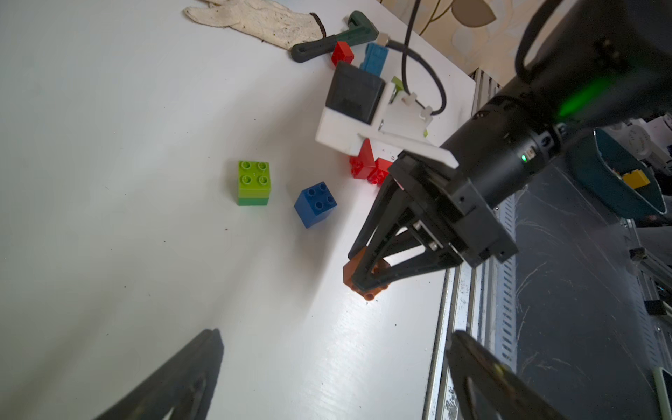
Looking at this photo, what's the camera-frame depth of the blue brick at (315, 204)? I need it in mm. Around 256 millimeters
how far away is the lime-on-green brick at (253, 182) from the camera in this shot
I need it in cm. Around 24.0 centimeters
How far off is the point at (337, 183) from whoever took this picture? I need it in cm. Around 32.7 centimeters
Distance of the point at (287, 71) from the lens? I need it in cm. Around 37.1 centimeters
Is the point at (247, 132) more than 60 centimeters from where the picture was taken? No
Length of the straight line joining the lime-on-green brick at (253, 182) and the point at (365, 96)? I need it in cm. Around 14.4 centimeters
